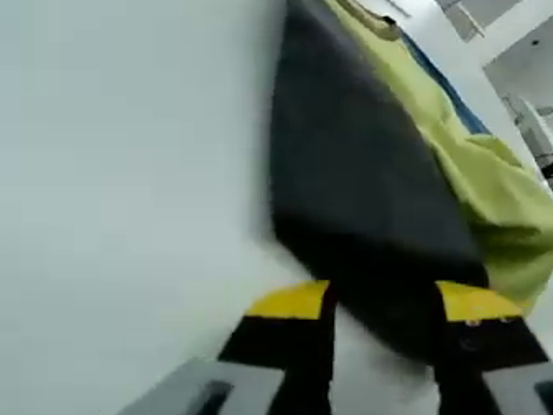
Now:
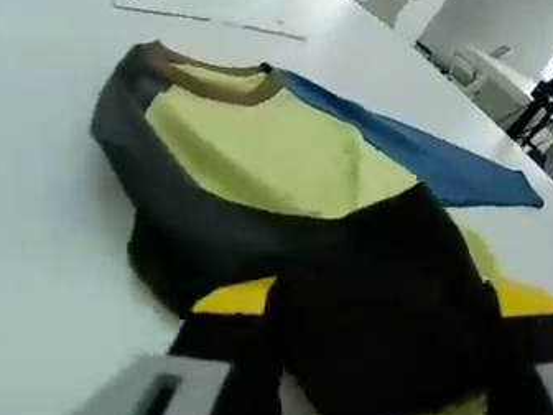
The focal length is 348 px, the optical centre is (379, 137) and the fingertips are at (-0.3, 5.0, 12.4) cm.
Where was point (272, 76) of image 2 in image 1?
[392, 28]
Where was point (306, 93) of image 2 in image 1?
[414, 52]
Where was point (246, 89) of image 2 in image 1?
[376, 26]
